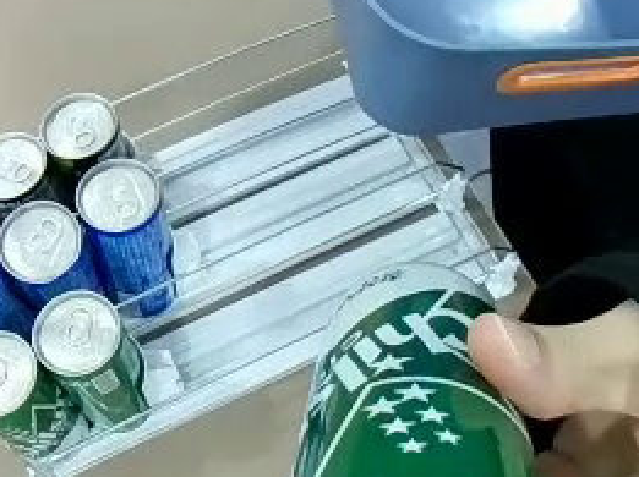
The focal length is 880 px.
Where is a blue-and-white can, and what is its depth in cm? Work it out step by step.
Location: (116, 199)
Endpoints: (99, 248), (167, 226)
Apparent size = sqrt((167 - 99)^2 + (248 - 226)^2) = 71 px
True size: about 4.4 cm
Depth = focal length * true size / apparent size = 880 * 4.4 / 71 = 54.5 cm
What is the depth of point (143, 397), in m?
0.57
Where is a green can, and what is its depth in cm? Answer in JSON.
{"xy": [1, 385], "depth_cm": 47.4}
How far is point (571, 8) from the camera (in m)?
0.45
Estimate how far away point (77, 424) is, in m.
0.57
